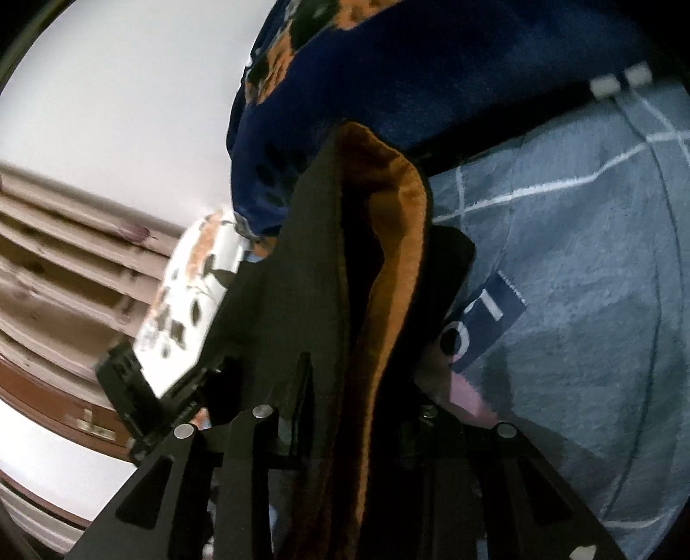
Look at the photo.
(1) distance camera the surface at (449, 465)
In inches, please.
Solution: 2.2
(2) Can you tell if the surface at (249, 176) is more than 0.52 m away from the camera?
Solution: nope
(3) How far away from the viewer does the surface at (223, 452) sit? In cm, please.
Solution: 6.5
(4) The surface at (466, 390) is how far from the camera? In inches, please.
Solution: 3.5
